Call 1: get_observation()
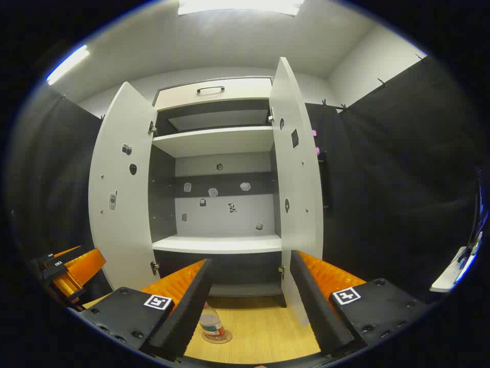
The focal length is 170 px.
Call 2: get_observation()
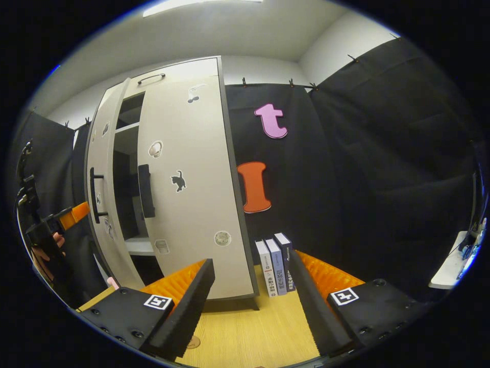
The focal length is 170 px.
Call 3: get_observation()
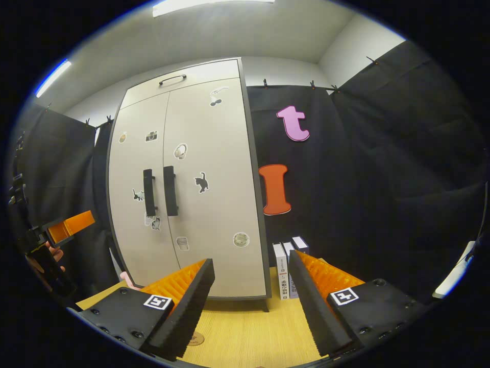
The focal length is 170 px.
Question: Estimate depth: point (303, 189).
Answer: 36.8 in.

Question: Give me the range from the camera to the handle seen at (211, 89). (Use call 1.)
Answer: 23.2 in.

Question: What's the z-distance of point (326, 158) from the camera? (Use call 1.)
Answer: 41.4 in.

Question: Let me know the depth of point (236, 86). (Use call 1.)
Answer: 23.3 in.

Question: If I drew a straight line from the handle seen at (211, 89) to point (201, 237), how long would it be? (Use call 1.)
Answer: 30.0 in.

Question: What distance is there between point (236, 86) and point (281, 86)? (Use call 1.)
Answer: 11.4 in.

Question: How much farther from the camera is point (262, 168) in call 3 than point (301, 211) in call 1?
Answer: 24.0 in.

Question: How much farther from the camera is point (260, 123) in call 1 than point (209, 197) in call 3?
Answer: 16.1 in.

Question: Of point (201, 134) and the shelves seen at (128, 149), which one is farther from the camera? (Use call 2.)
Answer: The shelves seen at (128, 149).

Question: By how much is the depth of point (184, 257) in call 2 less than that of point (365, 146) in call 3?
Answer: 17.7 in.

